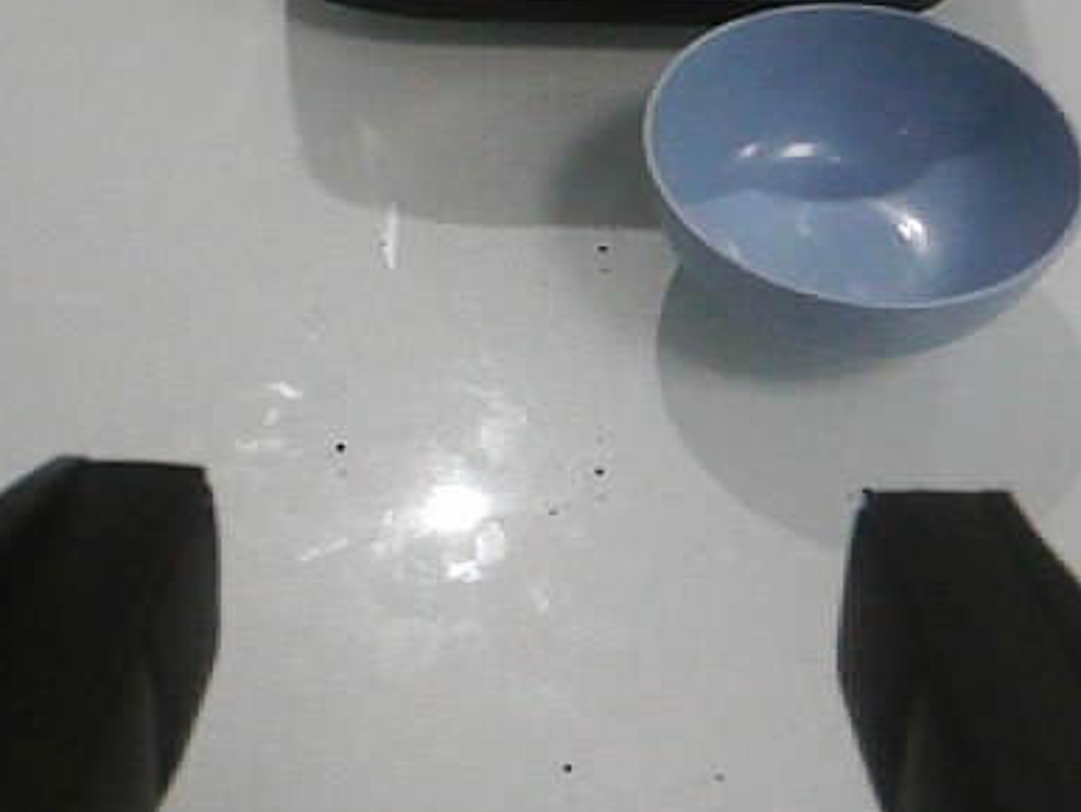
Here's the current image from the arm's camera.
Set the gripper width for the blue bowl: how wide is it?
Answer:
Around 5.1 inches
